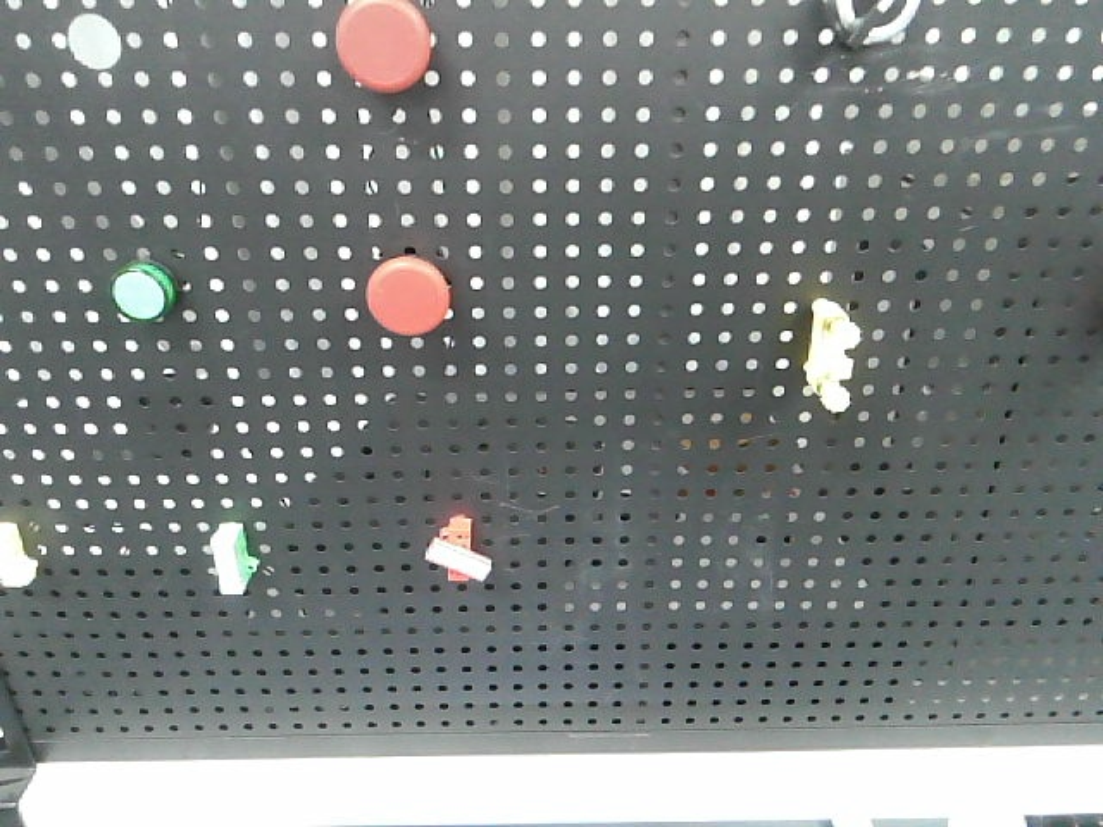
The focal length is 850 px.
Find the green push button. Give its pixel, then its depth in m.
(142, 292), 0.406 m
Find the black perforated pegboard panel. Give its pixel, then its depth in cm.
(404, 376), 44.0 cm
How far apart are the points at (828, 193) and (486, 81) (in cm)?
17.0
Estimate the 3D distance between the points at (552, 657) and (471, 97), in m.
0.33
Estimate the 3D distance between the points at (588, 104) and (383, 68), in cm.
9.2
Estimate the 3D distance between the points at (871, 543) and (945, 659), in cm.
10.6
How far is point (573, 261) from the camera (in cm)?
41.6
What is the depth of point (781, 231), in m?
0.41
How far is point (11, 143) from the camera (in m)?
0.38
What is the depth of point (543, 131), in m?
0.39
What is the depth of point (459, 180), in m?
0.40
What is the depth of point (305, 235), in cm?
40.8
